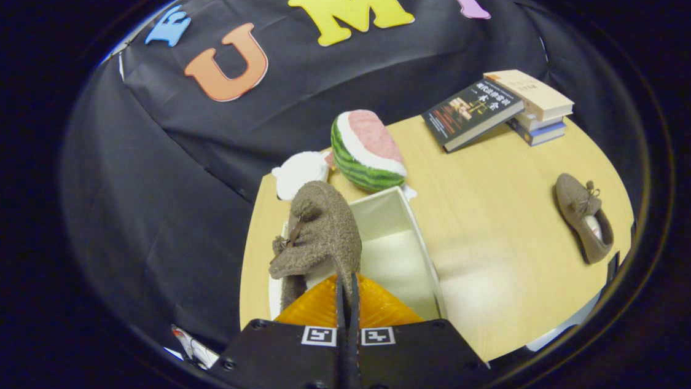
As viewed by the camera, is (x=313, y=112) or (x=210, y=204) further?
(x=210, y=204)

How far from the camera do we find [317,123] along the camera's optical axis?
0.691 m

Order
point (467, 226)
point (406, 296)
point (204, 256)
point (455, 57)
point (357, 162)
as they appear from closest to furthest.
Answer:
point (406, 296)
point (467, 226)
point (357, 162)
point (455, 57)
point (204, 256)

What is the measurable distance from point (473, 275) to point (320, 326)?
304 mm

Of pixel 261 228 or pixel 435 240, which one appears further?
pixel 261 228

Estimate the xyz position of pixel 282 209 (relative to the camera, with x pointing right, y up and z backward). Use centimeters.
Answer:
(-19.4, -5.5, -59.1)

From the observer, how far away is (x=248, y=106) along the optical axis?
0.599 metres

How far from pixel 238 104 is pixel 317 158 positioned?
43.9 centimetres

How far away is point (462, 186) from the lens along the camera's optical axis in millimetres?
374

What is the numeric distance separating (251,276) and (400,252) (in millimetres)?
426

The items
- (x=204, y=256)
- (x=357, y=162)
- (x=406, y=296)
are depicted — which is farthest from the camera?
(x=204, y=256)

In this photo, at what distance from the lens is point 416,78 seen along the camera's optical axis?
0.552 m

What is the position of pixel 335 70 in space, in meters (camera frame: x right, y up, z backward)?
(-0.039, 0.469, -0.531)

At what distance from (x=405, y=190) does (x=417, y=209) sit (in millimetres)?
66

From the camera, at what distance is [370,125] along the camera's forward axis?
0.436 m

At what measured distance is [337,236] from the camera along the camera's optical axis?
14.9 centimetres

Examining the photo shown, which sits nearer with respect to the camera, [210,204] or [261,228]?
[261,228]

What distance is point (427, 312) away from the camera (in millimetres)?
242

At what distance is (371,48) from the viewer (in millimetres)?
466

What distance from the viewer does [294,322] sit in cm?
7.7

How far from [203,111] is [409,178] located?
0.815 metres

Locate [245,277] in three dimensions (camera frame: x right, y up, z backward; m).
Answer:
(-0.298, -0.284, -0.484)

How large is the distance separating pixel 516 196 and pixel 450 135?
23.3cm
